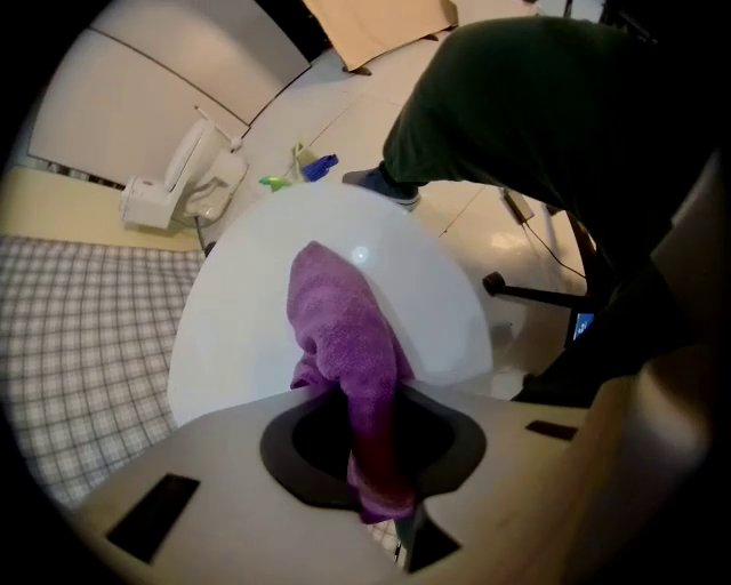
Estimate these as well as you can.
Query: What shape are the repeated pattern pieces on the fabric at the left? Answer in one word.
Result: Square
Query: For the log: distance between the purple cloth at <347, 343> and the spot at <306, 391>? (Unit: mm) No need to be exact. Number only.
Result: 34
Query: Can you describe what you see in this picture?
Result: A gripper holds a purple cloth over a glossy white table, with a checkered fabric on the left, a person's leg in dark trousers on the right, and assorted items on the pale tiled floor.
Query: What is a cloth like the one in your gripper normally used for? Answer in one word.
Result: Cleaning
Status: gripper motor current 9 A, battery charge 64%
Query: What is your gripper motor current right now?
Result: 9 A
Query: How far away does the spot at <306, 391> sit from the point where this was shot? (Unit: mm) No need to be exact. Number only.
Result: 80
Query: which of the spot at <503, 338> and the purple cloth at <347, 343> does the camera see from farther away
Result: spot at <503, 338>
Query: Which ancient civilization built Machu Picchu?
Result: The Inca
